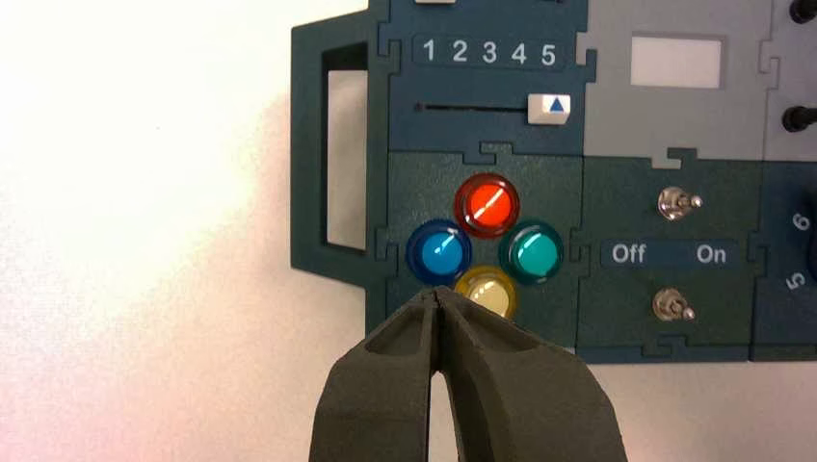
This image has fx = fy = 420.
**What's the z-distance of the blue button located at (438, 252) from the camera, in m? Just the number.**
0.200

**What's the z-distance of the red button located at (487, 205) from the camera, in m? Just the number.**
0.200

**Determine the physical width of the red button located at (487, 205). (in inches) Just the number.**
1.3

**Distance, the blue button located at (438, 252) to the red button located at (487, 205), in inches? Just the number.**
1.3

